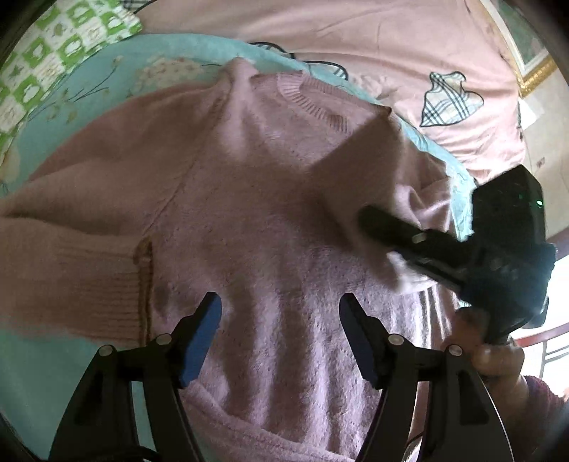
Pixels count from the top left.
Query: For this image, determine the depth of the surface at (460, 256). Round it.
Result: 12 cm.
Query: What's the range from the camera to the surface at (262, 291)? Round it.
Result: Close to 16 cm.
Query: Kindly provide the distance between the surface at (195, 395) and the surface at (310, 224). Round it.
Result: Around 17 cm.
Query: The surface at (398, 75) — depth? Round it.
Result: Estimated at 26 cm.
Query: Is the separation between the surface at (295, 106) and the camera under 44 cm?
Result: Yep.
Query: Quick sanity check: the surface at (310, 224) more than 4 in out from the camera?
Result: Yep.
